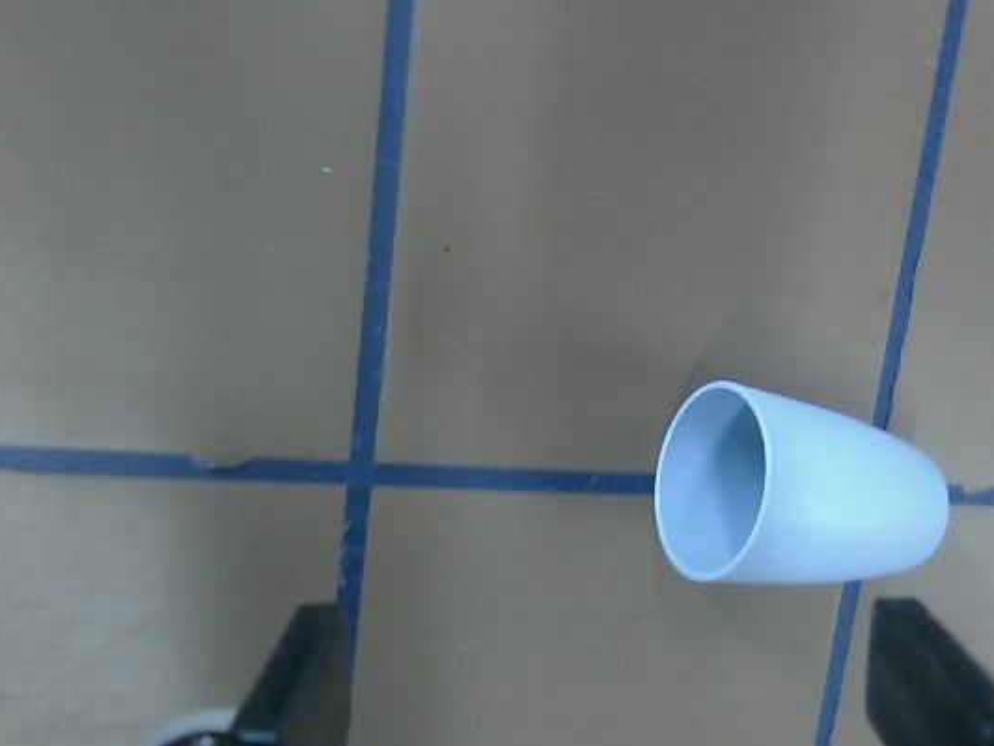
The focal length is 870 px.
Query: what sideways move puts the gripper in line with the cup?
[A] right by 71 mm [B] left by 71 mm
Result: A
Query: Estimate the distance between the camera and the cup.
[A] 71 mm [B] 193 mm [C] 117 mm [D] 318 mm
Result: D
